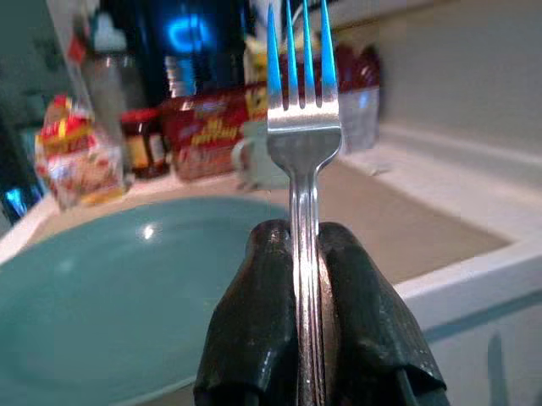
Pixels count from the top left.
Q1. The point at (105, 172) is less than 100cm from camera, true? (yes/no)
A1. yes

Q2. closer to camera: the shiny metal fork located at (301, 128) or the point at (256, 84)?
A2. the shiny metal fork located at (301, 128)

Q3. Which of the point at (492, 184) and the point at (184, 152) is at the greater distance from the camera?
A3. the point at (184, 152)

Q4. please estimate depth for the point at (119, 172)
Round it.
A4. 50cm

